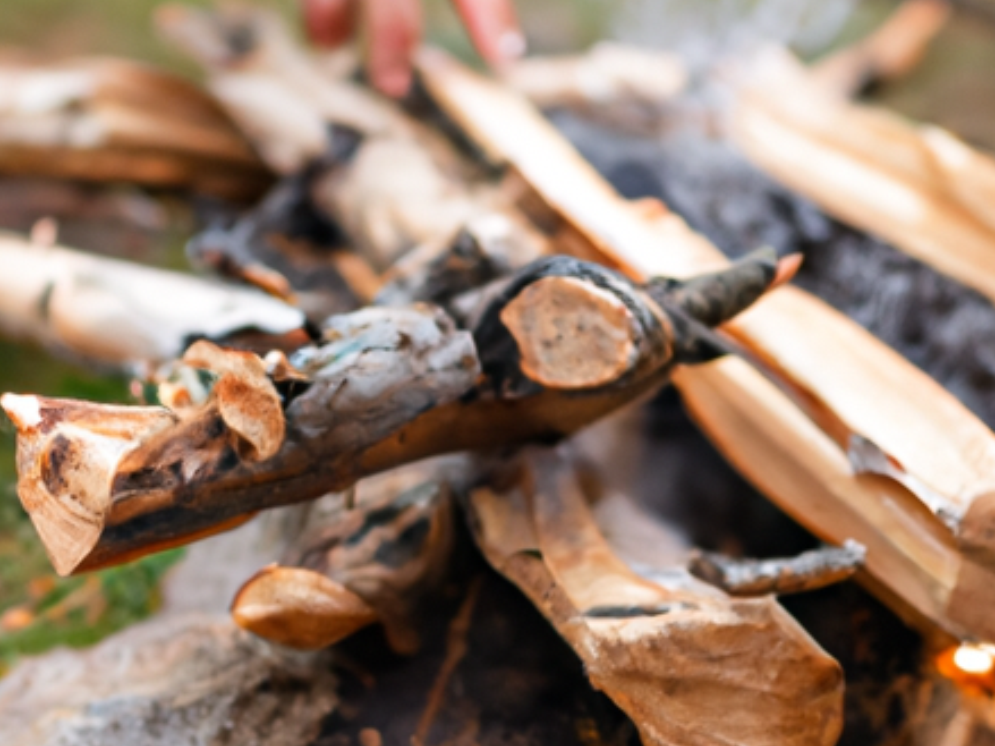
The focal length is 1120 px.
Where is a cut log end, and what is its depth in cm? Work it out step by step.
Position in the image: (73, 465)
Edge pixels: (53, 565), (84, 402)
Apparent size = √((84 − 53)² + (565 − 402)²) = 166 px
Real size ≈ 5.8 cm
Depth = focal length × real size / apparent size = 1120 × 5.8 / 166 = 39.1 cm
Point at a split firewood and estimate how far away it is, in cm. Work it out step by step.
Position in the image: (350, 407)
Edge pixels: (23, 502), (771, 277)
Apparent size = √((771 − 23)² + (502 − 277)²) = 781 px
Real size ≈ 30.0 cm
Depth = focal length × real size / apparent size = 1120 × 30.0 / 781 = 43.0 cm
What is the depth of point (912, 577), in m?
0.480
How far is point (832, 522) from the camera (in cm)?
51.1
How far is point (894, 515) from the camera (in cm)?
48.7
